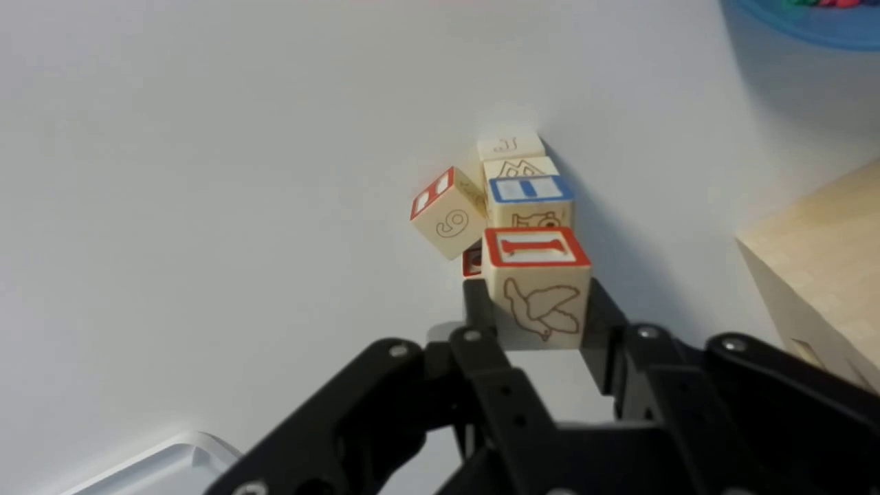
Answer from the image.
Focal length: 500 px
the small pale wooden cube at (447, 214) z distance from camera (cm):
24.3
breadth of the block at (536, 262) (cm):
3.1
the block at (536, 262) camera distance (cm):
15.4
